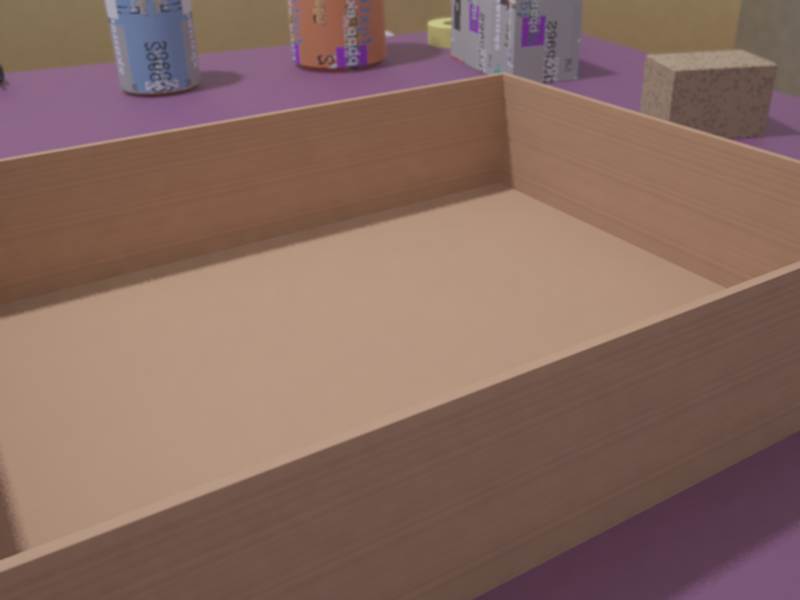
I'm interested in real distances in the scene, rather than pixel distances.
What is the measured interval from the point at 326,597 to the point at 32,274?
0.782 feet

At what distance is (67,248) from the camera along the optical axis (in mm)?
362

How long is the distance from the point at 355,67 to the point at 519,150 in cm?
33.3

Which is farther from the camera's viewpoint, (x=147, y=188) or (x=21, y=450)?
(x=147, y=188)

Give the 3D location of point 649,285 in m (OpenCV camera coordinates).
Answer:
(0.108, -0.006, 0.359)

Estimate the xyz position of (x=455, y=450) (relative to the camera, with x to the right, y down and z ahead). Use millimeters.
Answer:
(13, 34, 187)

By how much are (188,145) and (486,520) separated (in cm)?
23.9

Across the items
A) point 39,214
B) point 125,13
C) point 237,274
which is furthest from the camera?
point 125,13

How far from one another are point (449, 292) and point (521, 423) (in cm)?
16.5

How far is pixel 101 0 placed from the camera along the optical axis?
3691mm

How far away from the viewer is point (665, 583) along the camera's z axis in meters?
0.22

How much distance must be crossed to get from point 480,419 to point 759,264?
201 millimetres

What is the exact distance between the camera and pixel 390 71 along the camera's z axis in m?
0.74

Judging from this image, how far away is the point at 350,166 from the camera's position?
1.379 ft

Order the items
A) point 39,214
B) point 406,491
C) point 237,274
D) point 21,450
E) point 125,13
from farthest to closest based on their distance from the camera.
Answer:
point 125,13 → point 237,274 → point 39,214 → point 21,450 → point 406,491

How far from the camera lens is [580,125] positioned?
0.41 m

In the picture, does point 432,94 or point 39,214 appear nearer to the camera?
point 39,214

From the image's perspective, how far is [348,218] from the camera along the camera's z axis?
1.418 feet

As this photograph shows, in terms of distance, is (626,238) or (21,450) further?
(626,238)

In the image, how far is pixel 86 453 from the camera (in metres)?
0.27

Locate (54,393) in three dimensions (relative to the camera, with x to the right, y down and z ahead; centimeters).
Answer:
(-12.3, 3.3, 29.6)

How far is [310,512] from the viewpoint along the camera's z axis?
0.17 meters
